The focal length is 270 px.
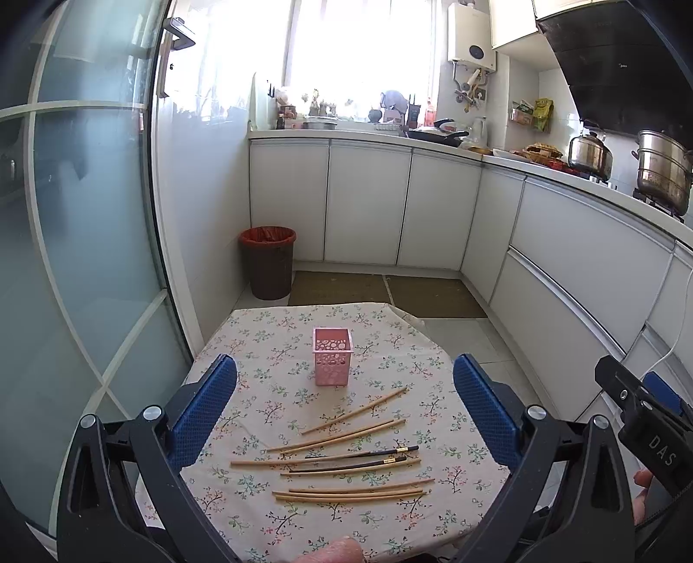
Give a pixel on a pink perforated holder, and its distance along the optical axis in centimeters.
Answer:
(332, 355), 49.1 centimeters

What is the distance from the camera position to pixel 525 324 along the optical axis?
0.887 metres

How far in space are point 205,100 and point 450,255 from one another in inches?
55.74

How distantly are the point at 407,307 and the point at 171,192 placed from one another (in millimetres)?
1112

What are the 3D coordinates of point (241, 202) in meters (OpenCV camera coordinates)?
(-0.504, -0.386, 1.173)

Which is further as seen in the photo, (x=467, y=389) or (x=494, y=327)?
(x=494, y=327)

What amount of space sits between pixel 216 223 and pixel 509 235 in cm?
121.7

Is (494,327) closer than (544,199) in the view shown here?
No

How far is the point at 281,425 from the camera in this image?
1.427ft

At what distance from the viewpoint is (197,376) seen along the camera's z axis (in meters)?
0.500

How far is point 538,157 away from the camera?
3.471ft

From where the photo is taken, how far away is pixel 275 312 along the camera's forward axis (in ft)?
2.385

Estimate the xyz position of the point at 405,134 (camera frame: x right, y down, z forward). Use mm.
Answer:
(363, -923, 1452)

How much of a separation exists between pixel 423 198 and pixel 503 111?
936 millimetres

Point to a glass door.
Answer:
[78, 259]

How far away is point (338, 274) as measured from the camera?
4.953 feet

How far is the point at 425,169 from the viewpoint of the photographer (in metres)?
1.218

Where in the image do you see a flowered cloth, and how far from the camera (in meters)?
(259, 346), 0.615 meters

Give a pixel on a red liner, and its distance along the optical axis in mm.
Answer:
[270, 234], 1299 mm

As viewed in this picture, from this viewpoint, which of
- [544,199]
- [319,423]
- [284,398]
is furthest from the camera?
[544,199]

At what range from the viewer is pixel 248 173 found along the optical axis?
3.900ft
